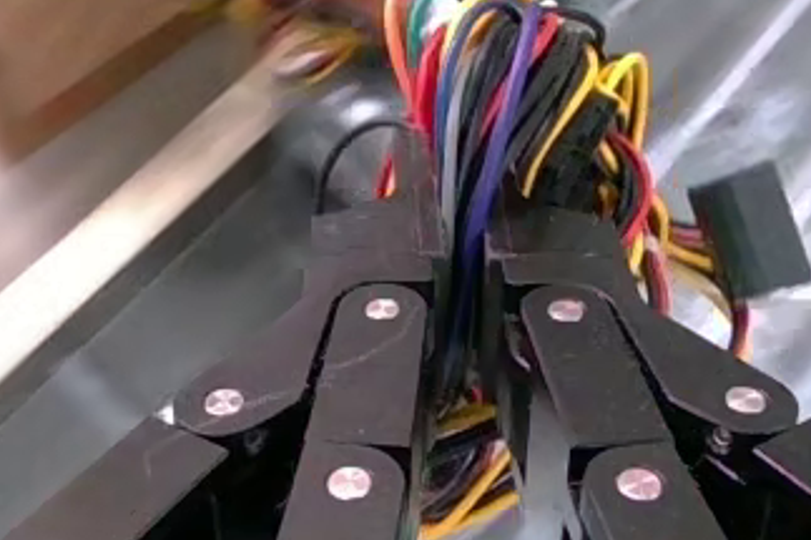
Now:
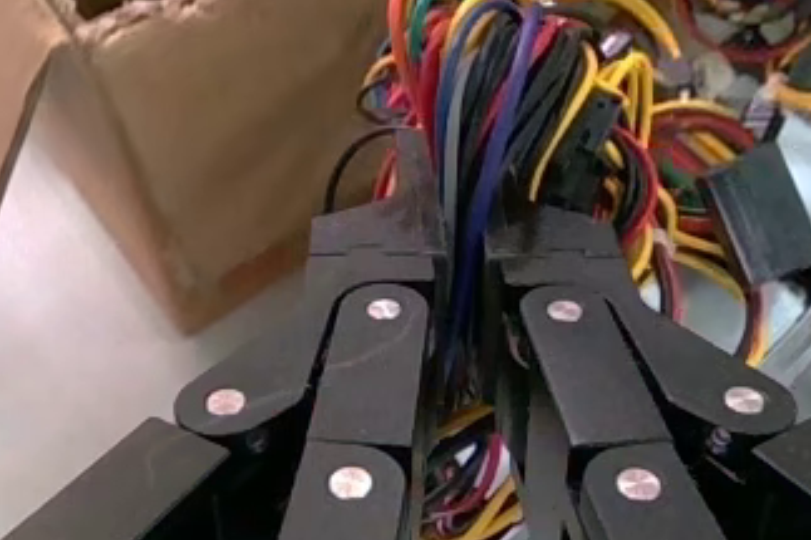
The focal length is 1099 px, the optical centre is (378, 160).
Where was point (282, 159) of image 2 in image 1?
[84, 13]
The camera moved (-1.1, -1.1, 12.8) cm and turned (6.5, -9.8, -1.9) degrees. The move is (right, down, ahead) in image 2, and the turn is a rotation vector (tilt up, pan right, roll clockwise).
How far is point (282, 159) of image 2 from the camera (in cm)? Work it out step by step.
Same point in image 1: (84, 13)
Lens distortion: small
Corrected for the turn = (84, 13) rotated by (-6.5, 9.8, 1.9) degrees = (283, 135)
Parallax in y = 135 - 159 = -24 px
Pixels from centre = 135 - 160 = -25 px
Depth = (focal length * move down - pixels from centre * move ahead) / parallax = (1099 * (-1.1) - (-25) * 12.8) / (-24) = (-1208.9 - (-320)) / (-24) = -888.9 / (-24) = 37.0 cm
